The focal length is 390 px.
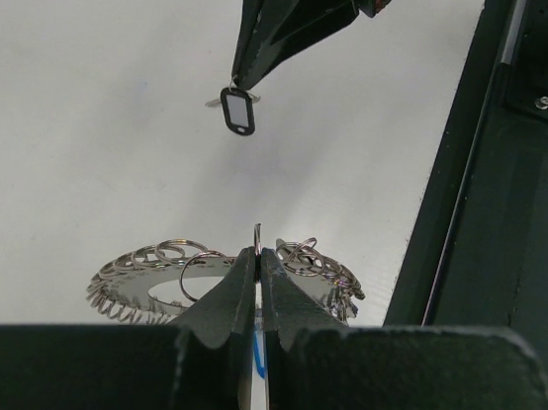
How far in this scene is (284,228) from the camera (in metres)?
0.350

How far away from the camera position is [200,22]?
0.435 meters

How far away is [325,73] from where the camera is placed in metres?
0.419

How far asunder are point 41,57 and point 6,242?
203 mm

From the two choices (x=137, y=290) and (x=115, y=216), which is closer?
(x=137, y=290)

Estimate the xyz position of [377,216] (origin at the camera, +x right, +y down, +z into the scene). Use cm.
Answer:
(9.5, 1.1, 36.2)

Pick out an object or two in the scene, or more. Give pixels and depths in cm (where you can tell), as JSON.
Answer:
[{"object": "keyring", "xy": [142, 281]}, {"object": "black base rail", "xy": [498, 217], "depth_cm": 36.9}, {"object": "black-headed key", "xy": [237, 111], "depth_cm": 27.0}]

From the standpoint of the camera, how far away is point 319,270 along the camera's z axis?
6.92 inches

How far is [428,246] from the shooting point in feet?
1.176

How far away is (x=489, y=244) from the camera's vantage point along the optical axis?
358mm

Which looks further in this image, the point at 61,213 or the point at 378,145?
the point at 378,145

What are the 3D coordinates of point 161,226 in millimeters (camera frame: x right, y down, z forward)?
(-100, 19, 342)

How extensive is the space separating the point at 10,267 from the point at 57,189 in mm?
78

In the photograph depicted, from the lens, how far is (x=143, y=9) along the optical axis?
43.6 cm

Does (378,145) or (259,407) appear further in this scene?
(378,145)

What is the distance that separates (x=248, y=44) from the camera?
0.223 meters

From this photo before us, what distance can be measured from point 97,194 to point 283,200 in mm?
170

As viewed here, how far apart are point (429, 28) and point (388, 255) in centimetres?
28.2
